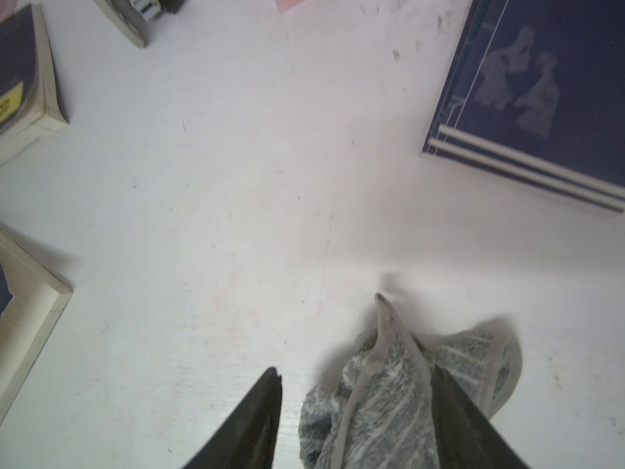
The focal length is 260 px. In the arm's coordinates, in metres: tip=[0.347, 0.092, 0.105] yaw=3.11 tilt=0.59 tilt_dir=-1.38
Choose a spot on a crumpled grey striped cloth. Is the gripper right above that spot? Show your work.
Crumpled grey striped cloth: at (391, 389)
Spot straight below the gripper: (368, 325)
Error right in the picture ≈ 0.016 m
Error up in the picture ≈ -0.019 m
Picture right, in the arm's axes = (cos(yaw), sin(yaw)) = (cos(3.11), sin(3.11)) = (-1.000, 0.032)
Picture up, in the arm's axes = (-sin(yaw), cos(yaw)) = (-0.032, -1.000)
Move = error right × picture right + error up × picture up = 0.016 × (-1.000, 0.032) + (-0.019) × (-0.032, -1.000) = (-0.015, 0.020) m
Goal = tip + move = (0.347, 0.092) + (-0.015, 0.020) = (0.332, 0.112) m
Length of the move = √((-0.015)² + 0.020²) = 0.025 m
Lined up (within 0.02 m)? 0.025 ≥ 0.02, so no
